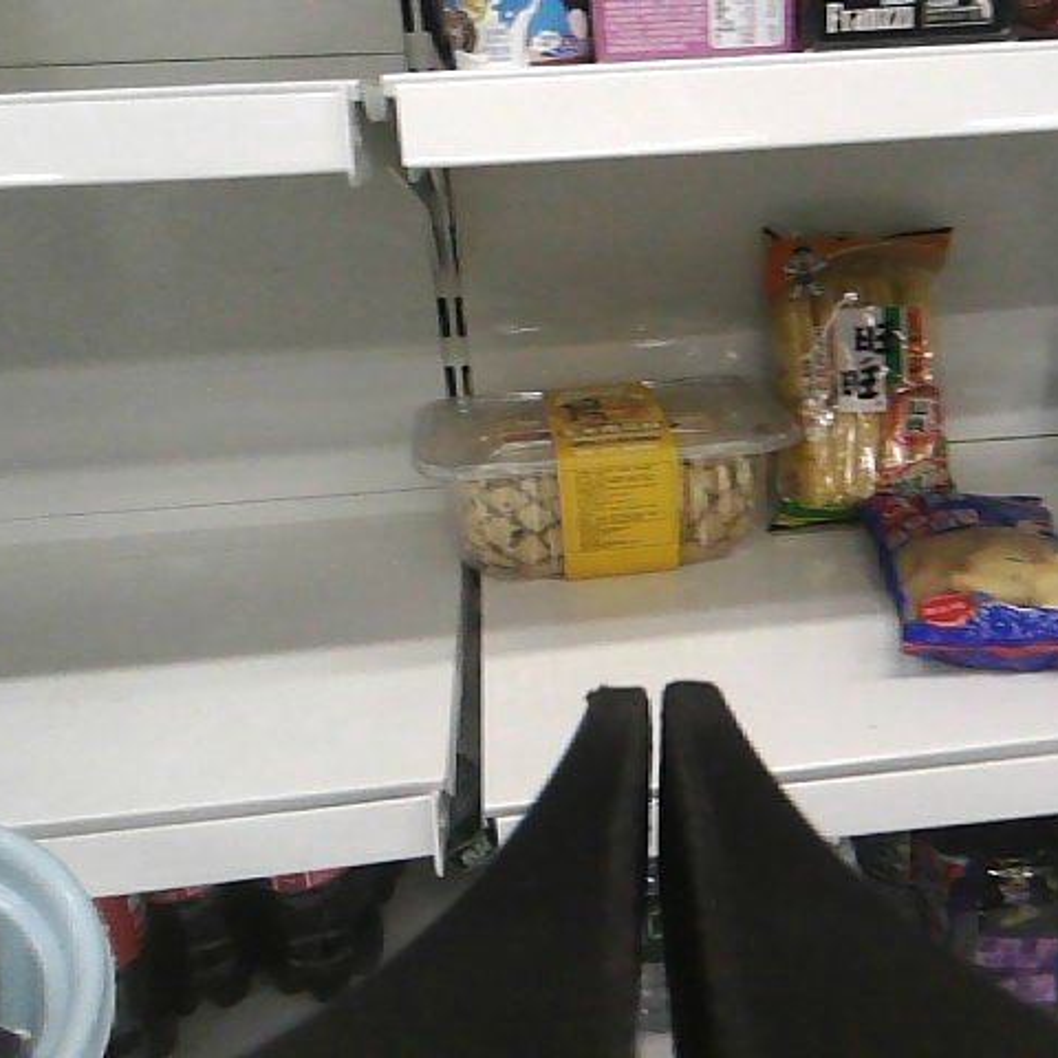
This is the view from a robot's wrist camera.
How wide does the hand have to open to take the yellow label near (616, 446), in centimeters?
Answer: 7.3 centimetres.
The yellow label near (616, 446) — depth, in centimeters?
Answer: 64.9 centimetres.
